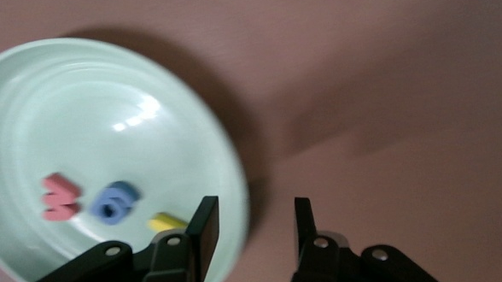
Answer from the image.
[request] vertical offset of the green plate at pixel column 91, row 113 from the tool axis in the end effector's frame, in cm? Round it.
[reply] up: 5 centimetres
[request] How far past the fingertips, in the pointing direction, is the green plate, in cm? Round it.
[reply] approximately 6 centimetres
[request] Would a move to the left bring the gripper in line with the green plate? (Y/N)
[reply] Y
